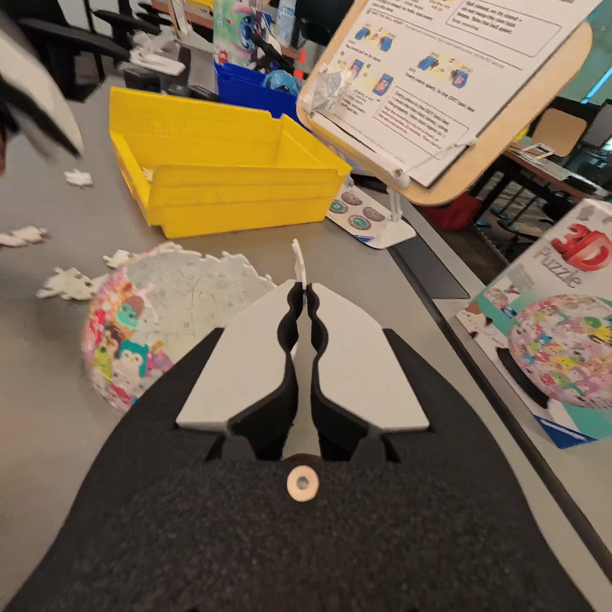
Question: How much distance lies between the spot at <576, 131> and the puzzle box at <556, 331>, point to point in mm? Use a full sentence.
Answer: The straight-line distance between the spot at <576, 131> and the puzzle box at <556, 331> is 2571 mm.

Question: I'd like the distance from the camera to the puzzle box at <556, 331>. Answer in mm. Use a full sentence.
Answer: The depth of the puzzle box at <556, 331> is 284 mm.

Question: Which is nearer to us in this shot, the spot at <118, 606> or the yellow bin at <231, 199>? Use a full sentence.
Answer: Of the spot at <118, 606> and the yellow bin at <231, 199>, the lower depth value goes to the spot at <118, 606>.

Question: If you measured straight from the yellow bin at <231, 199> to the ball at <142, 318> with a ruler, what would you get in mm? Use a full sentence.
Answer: The Euclidean distance from the yellow bin at <231, 199> to the ball at <142, 318> measures 253 mm.

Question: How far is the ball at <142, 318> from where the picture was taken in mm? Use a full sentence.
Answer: From where the picture was taken, the ball at <142, 318> is about 119 mm away.

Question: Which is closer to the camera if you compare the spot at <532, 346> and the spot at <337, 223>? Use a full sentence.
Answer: Looking at the spot at <532, 346> and the spot at <337, 223>, the camera sits closer to the spot at <532, 346>.

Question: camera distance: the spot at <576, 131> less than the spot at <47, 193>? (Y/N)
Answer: N

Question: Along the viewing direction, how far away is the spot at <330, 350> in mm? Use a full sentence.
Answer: The camera depth at the spot at <330, 350> is 85 mm.

